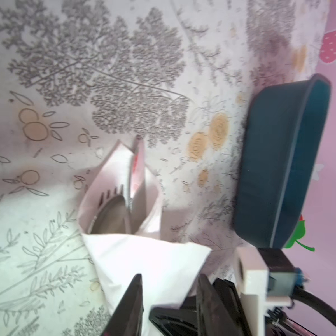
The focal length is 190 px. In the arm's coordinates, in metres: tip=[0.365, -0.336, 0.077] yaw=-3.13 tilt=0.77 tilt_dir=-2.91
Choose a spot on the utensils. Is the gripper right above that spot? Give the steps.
Utensils: at (112, 204)
Where the gripper would land: (115, 236)
Offset right in the picture ≈ 0.009 m
Offset up in the picture ≈ 0.014 m
Picture right, in the arm's axes = (cos(yaw), sin(yaw)) = (cos(-3.13), sin(-3.13)) = (-1.000, -0.012)
Picture up, in the arm's axes = (-sin(yaw), cos(yaw)) = (0.012, -1.000)
Move = offset right × picture right + offset up × picture up = 0.009 × (-1.000, -0.012) + 0.014 × (0.012, -1.000) = (-0.009, -0.014) m
Goal = tip + move = (0.365, -0.336) + (-0.009, -0.014) = (0.356, -0.350) m
Distance to move = √((-0.009)² + (-0.014)²) = 0.017 m
Lined up (within 0.02 m)? 0.017 < 0.02, so yes
